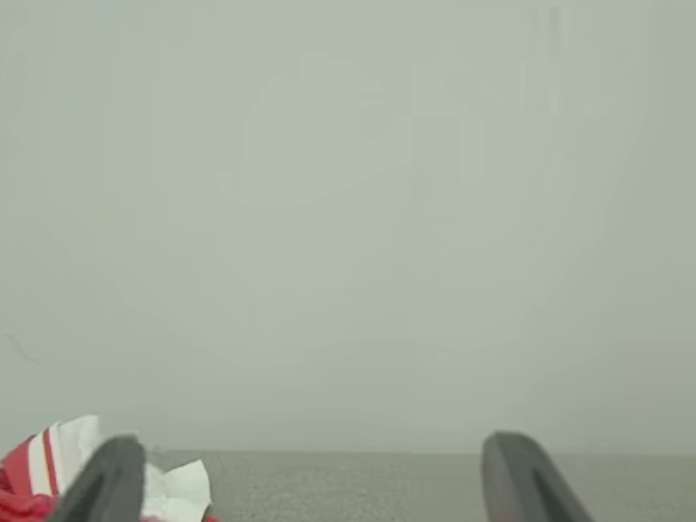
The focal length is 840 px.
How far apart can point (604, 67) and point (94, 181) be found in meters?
0.365

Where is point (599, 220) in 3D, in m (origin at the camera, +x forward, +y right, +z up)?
(0.624, 0.179, 0.026)

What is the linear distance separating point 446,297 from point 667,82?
0.672 feet

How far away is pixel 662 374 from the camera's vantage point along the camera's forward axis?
2.120 feet

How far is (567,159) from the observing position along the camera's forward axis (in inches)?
24.31

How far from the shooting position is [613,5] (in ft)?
1.962

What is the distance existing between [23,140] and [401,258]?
0.949ft

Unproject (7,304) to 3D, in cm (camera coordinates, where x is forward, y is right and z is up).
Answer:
(64.8, -26.7, -3.3)

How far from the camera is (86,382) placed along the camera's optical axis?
65.9cm

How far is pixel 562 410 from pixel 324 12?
33.9cm

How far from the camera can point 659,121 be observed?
611 millimetres

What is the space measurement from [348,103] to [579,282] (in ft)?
0.693

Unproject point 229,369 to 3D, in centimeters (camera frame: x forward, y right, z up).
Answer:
(65.3, -9.3, -8.5)

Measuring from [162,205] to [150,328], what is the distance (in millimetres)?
95

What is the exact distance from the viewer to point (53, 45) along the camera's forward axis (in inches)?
24.04

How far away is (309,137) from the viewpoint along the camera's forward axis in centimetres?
61.9

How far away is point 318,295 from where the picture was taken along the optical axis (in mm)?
640

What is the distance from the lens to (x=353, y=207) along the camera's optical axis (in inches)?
24.69
